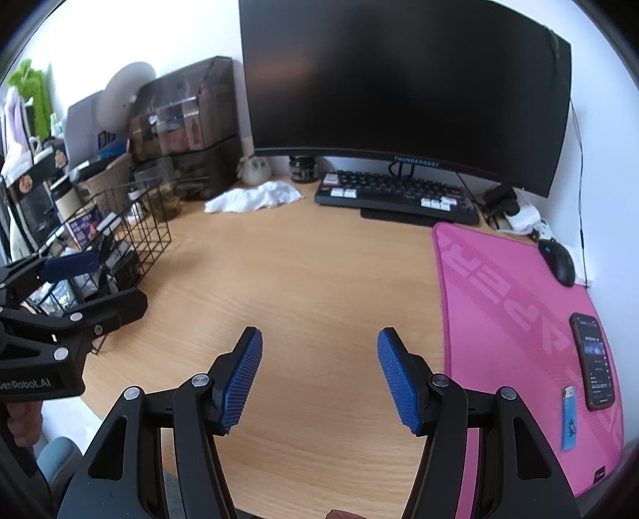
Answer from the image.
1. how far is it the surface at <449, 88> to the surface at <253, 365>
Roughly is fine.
Straight line: 40 cm.
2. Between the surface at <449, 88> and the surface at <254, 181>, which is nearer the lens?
The surface at <449, 88> is nearer the lens.
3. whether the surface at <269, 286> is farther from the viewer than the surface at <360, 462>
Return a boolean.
True
